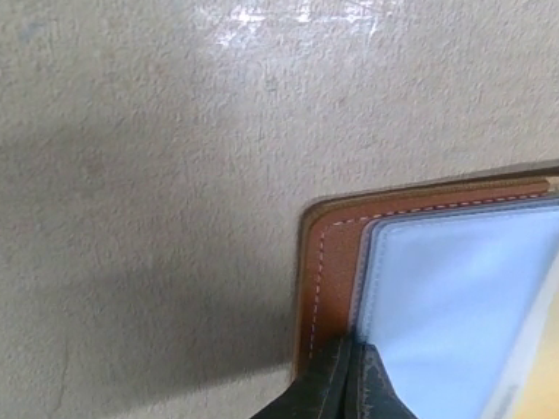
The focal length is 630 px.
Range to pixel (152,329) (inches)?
5.0 inches
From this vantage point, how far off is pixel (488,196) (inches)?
5.3 inches
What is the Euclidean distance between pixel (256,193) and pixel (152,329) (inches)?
1.4 inches
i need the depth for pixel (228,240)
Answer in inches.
4.8 inches
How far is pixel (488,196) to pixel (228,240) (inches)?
2.3 inches
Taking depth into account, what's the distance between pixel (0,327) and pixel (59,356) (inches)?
0.5 inches
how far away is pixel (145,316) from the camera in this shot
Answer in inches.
4.9 inches
